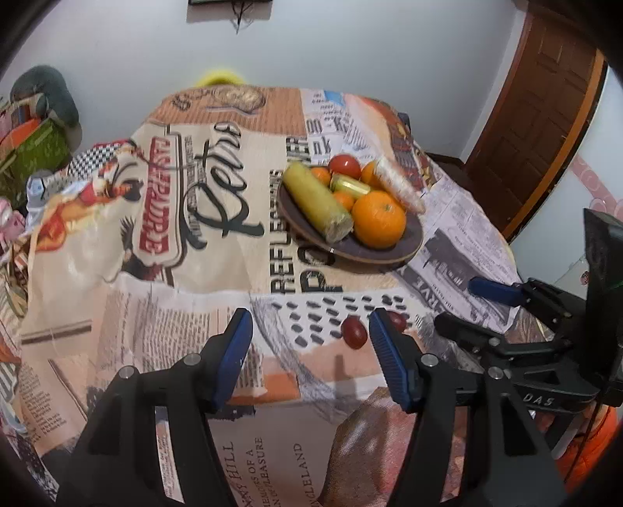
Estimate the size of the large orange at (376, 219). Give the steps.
Physical size: about 6.2 cm
Edge pixels: (358, 199), (396, 241)
Size in pixels = sqrt((396 - 358)^2 + (241 - 199)^2) = 57 px
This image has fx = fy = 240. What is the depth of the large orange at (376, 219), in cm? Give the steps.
Distance = focal length * physical size / size in pixels = 240 * 6.2 / 57 = 26.1 cm
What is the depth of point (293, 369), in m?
0.172
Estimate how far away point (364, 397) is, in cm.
16.1
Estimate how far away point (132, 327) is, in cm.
14.8
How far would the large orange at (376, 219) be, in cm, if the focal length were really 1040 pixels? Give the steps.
Distance = focal length * physical size / size in pixels = 1040 * 6.2 / 57 = 113.1 cm
